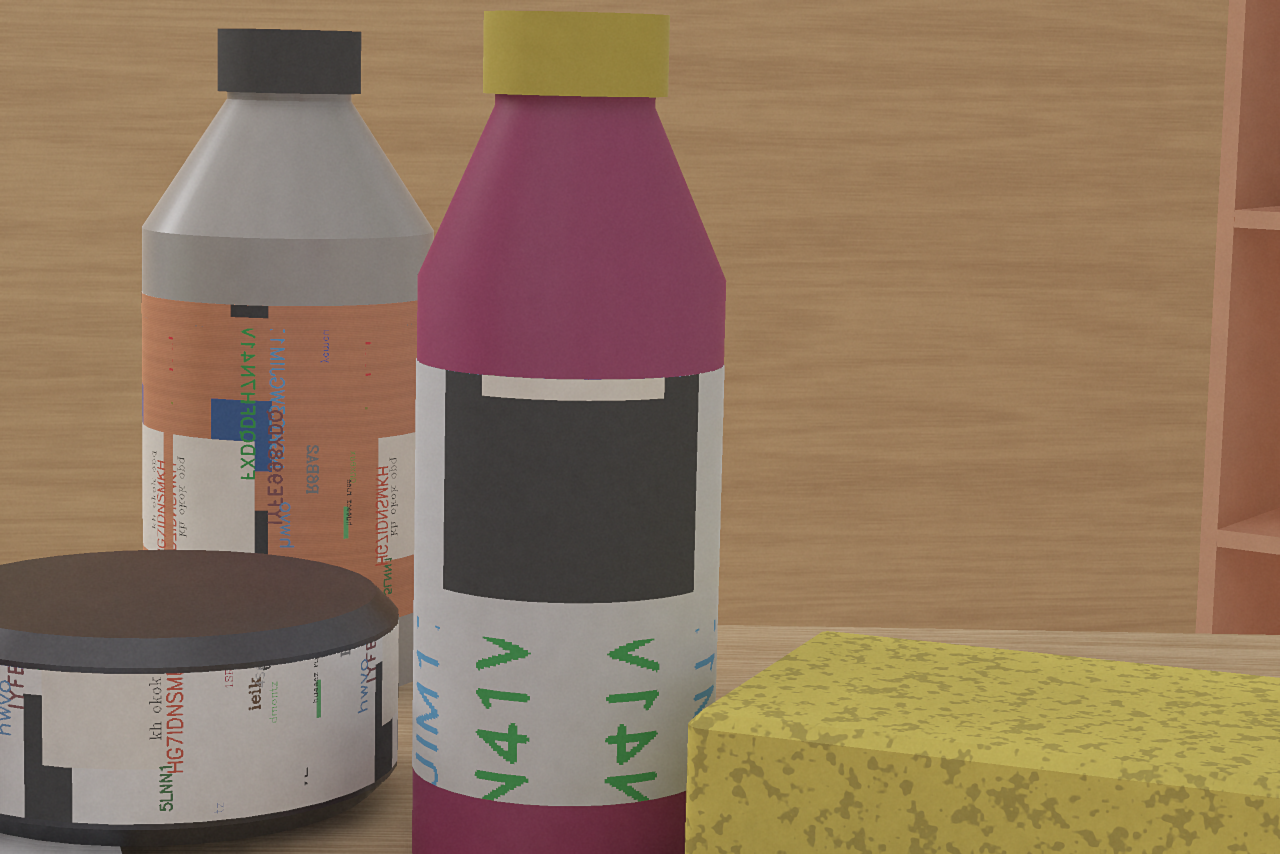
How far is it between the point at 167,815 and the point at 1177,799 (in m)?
0.165

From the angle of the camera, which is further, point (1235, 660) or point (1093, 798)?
point (1235, 660)

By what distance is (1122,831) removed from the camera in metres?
0.360

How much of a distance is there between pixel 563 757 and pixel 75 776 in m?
0.081

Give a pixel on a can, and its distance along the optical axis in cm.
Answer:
[190,695], 42.0 cm

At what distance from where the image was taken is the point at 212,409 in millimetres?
527

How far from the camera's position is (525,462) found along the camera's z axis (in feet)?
1.321

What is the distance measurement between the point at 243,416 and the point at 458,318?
0.131 meters

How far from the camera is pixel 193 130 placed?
2712 mm

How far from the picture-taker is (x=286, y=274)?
521 millimetres

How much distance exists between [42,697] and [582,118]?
0.420 ft

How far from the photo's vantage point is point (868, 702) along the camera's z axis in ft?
1.285

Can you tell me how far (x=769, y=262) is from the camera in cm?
284.6

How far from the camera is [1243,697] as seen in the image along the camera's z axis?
40.0 cm

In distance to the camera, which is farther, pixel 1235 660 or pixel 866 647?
pixel 1235 660

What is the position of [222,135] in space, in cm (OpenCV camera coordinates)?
(-8.6, -6.0, 53.5)

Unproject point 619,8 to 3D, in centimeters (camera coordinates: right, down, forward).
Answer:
(-2.2, -44.8, 277.6)

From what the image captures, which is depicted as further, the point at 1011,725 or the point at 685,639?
the point at 685,639
